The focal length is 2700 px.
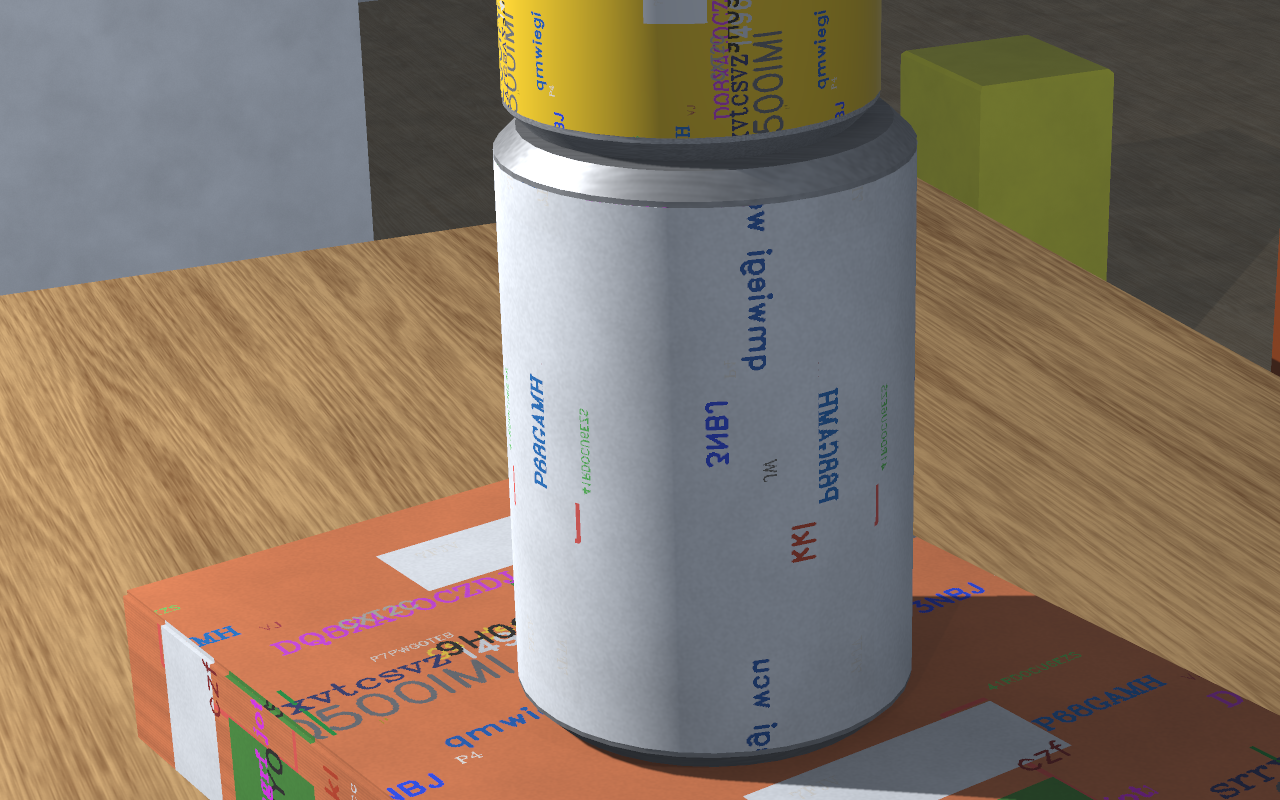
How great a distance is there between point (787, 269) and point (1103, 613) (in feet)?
0.65

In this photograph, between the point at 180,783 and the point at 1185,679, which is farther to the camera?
the point at 180,783

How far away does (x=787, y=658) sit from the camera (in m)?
0.47

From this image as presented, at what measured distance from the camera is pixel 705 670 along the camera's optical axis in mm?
468

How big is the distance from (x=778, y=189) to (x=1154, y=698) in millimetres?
130

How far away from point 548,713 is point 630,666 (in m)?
0.03

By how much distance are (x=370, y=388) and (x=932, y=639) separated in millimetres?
269

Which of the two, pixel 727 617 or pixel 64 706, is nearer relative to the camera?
pixel 727 617

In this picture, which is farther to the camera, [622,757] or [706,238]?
[622,757]

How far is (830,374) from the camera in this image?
454 millimetres

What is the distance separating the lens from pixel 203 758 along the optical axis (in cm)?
53.9

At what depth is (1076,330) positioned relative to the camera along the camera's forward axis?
0.78m

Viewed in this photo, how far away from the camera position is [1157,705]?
49.6cm

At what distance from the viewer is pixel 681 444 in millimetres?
453

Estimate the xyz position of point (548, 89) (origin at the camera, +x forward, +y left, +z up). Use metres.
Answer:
(0.447, 0.015, 0.051)

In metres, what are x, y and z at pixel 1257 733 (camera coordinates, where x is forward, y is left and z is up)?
(0.485, -0.111, -0.060)

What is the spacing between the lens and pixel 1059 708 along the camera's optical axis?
0.50 metres

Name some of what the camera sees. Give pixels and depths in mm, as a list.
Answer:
- can [711,439]: 452 mm
